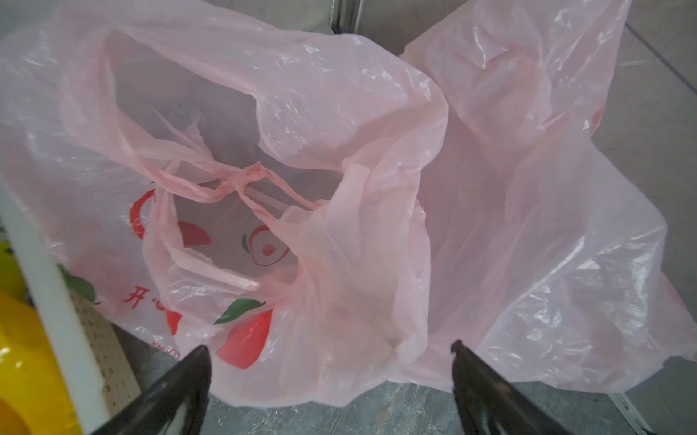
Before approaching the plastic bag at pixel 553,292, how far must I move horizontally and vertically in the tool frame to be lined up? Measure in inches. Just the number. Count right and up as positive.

(5.6, -1.0)

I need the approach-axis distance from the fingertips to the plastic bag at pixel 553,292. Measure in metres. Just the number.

0.063

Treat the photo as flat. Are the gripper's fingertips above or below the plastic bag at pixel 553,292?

below

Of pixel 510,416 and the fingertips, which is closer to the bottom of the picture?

pixel 510,416

